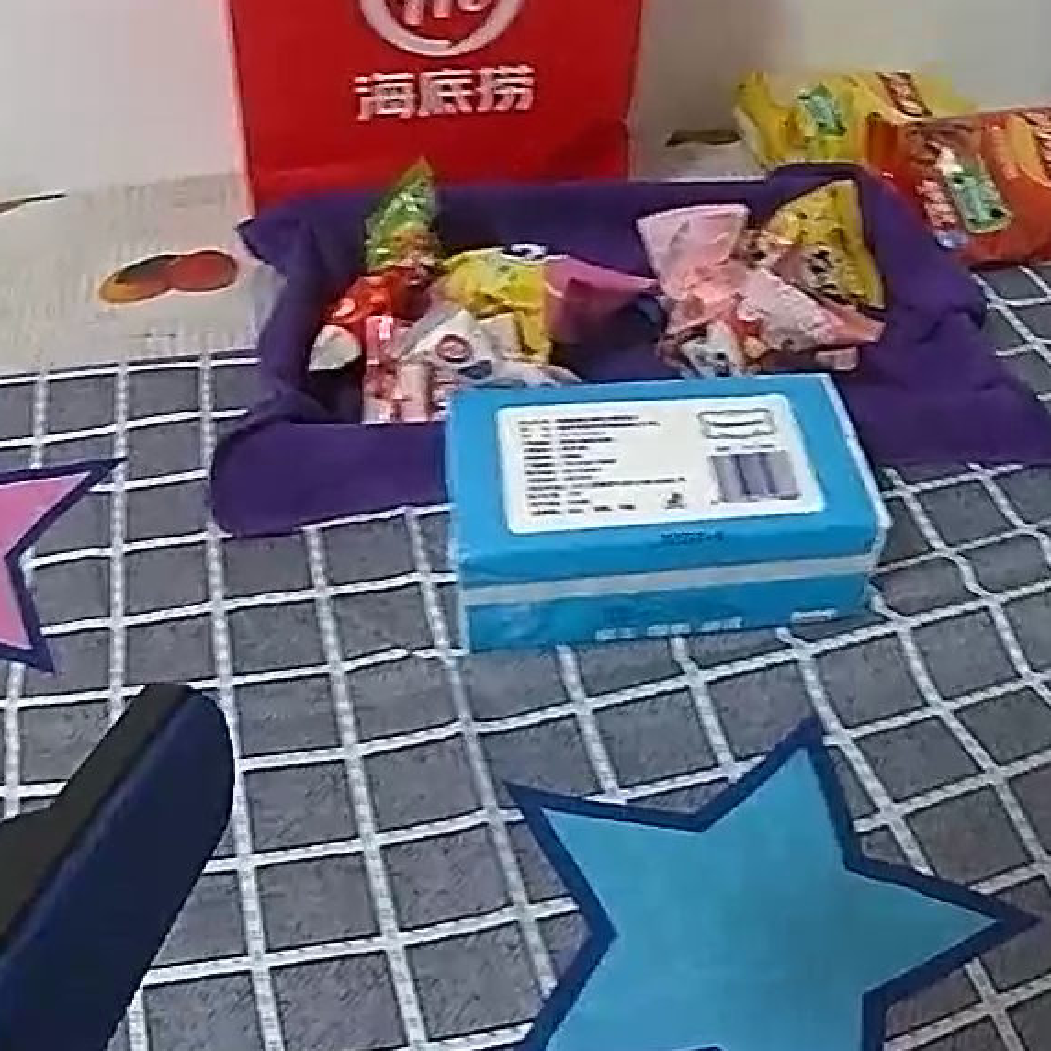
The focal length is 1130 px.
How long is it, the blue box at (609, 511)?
15.6 cm
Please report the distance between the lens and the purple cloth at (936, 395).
50.1 cm
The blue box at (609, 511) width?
9.9 cm
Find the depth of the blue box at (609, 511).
39.5 cm
